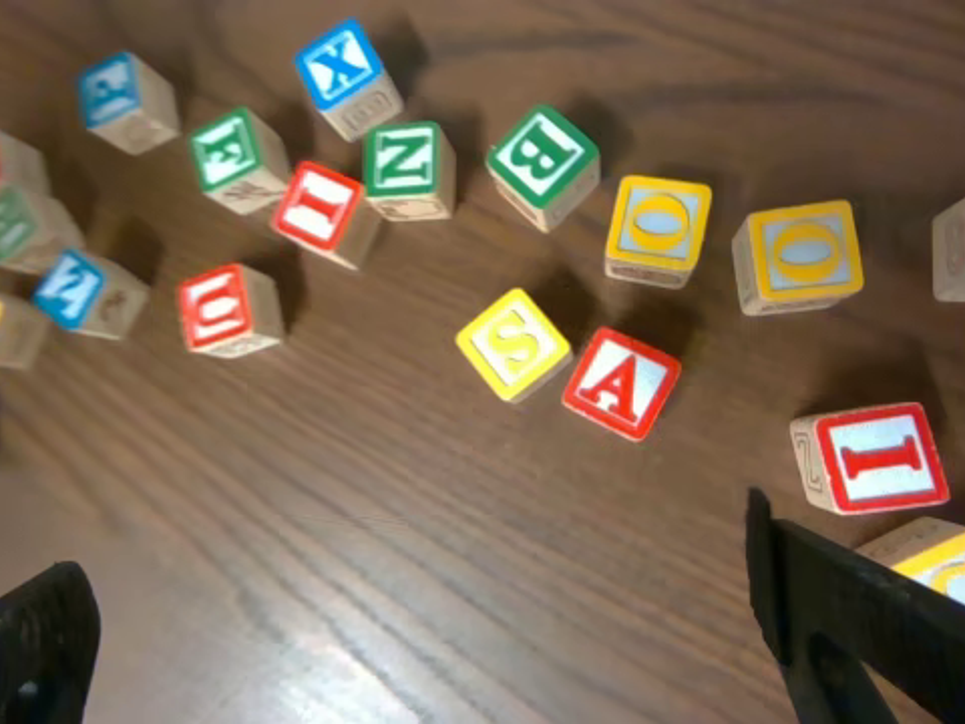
<question>After mirroring the image left-to-right, would the yellow-edged block seen at 937,552 sit to the right or left of the red-edged block seen at 624,375?
[1] right [2] left</question>
<answer>2</answer>
<question>If I nudge the yellow-edged block seen at 937,552 closer to the red-edged block seen at 624,375, which way does it travel in the photo, left or right?
[1] right [2] left</question>
<answer>2</answer>
